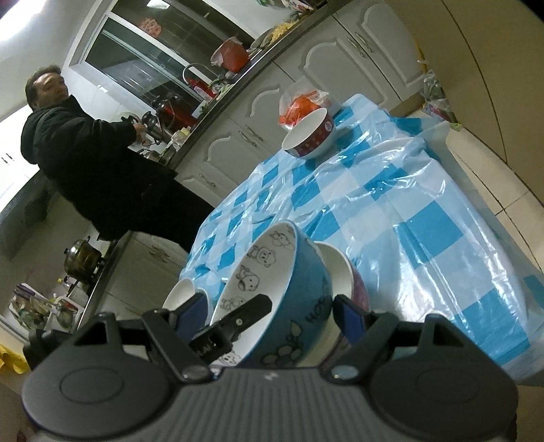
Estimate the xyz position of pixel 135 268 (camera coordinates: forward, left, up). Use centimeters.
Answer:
(118.5, 71.7, -15.9)

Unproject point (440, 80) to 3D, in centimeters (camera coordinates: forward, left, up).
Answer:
(62.8, -60.8, 56.7)

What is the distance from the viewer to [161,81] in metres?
1.501

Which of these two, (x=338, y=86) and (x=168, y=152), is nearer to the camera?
(x=338, y=86)

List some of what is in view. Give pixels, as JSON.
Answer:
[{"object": "white bowl", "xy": [335, 269]}]

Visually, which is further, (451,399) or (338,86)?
(338,86)

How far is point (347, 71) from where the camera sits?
932mm

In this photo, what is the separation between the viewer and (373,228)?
0.754 feet

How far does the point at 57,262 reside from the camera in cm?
115.5

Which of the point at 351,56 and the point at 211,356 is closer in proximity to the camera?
the point at 211,356

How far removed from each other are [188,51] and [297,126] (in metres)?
1.550

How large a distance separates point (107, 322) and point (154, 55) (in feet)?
6.634

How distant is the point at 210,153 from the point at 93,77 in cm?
132.8

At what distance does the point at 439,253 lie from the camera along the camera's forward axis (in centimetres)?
16.2

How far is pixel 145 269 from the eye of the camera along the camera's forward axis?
4.033 ft

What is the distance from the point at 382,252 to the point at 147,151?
181.8cm

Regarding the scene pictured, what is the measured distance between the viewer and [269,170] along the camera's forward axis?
1.766 feet

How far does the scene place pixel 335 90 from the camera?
3.303 feet
